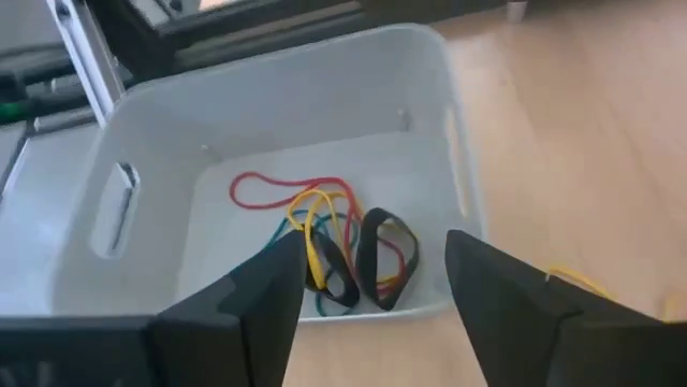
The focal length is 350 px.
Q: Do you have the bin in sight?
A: yes
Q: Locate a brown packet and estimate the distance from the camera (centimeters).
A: can't see any brown packet
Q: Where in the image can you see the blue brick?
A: no blue brick in view
